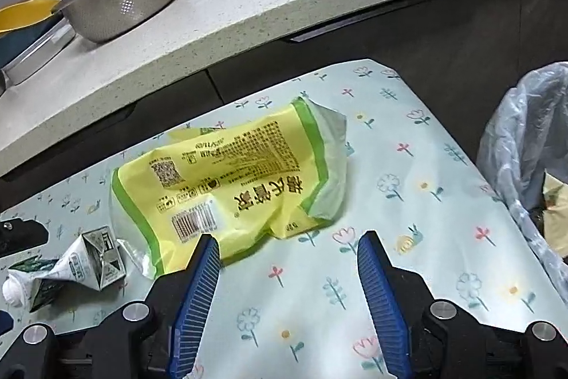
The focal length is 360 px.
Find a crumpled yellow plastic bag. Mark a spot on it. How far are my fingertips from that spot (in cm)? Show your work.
Where the fingertips would meet: pixel (290, 254), depth: about 12.9 cm
Crumpled yellow plastic bag: pixel (228, 189), depth: about 23.9 cm
Ahead = object depth - fingertip depth = 23.9 - 12.9 = 11.0 cm
Right of the fingertips: about -4.1 cm
Down from the fingertips: about -1.4 cm
Straight-line distance = sqrt(ahead^2 + right^2 + down^2) = sqrt(11.0^2 + (-4.1)^2 + (-1.4)^2) = 11.8 cm
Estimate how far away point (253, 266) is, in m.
0.237
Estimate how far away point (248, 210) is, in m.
0.236
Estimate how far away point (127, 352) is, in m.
0.061
